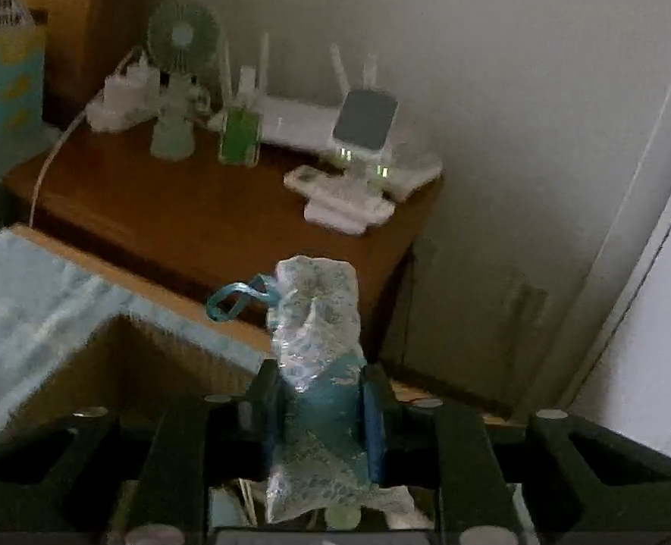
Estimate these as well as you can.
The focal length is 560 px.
(1) Does the gap between the lens and the wooden nightstand seen at (x=222, y=211) exceed 100 centimeters? (Y/N)
Solution: N
(2) Is the spot at pixel (x=114, y=40) or the small blue patterned fabric pouch seen at (x=317, y=333) the nearer one? Answer in a sentence.
Solution: Of the spot at pixel (x=114, y=40) and the small blue patterned fabric pouch seen at (x=317, y=333), nearest the camera position is the small blue patterned fabric pouch seen at (x=317, y=333).
(3) What distance separates the spot at pixel (x=318, y=279) from the camera (centimeters)? Answer in a sentence.
Solution: In camera coordinates, the spot at pixel (x=318, y=279) has a depth of 15 centimeters.
(4) Is the spot at pixel (x=25, y=247) located more distant from the camera compared to the spot at pixel (x=665, y=92)? (Y/N)
Solution: N
(5) whether the spot at pixel (x=491, y=401) is farther from the viewer than the spot at pixel (x=4, y=68)
(Y/N)
Solution: Y
